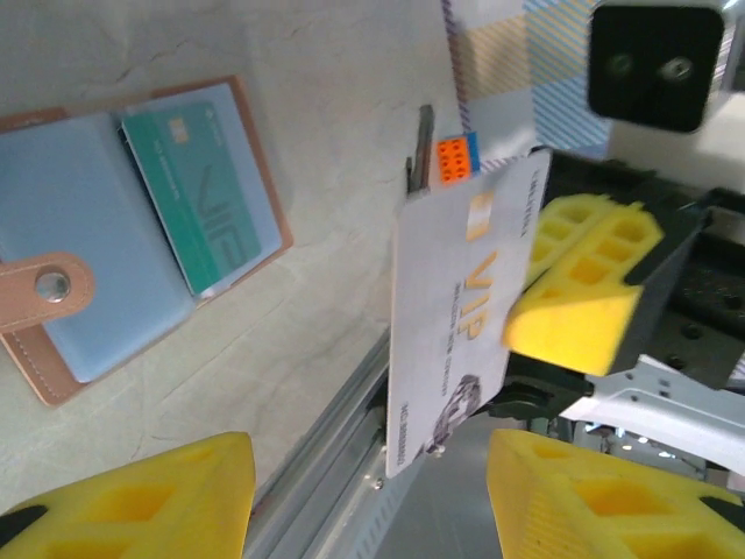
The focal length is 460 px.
If the photo were rotated 180 degrees, which side of the pale VIP card at (463, 238) would the teal credit card at (177, 144) be on, right or left?
Answer: right
Using top-left origin pixel coordinates, which of the teal credit card at (177, 144) or the pale VIP card at (463, 238) has the maximum vertical coordinate?
Answer: the pale VIP card
If you stuck a marker halfway between the teal credit card at (177, 144) and the pale VIP card at (463, 238), which side of the marker would the teal credit card at (177, 144) be on, right or left?
Answer: left
At a constant speed, which of the pale VIP card at (463, 238) or the teal credit card at (177, 144) would the camera reach sooner if heading straight for it?
Answer: the pale VIP card
First claim: the pale VIP card at (463, 238) is not nearer the camera than the teal credit card at (177, 144). Second claim: the teal credit card at (177, 144) is not nearer the camera than the pale VIP card at (463, 238). Which is accurate, the first claim or the second claim?
Answer: the second claim
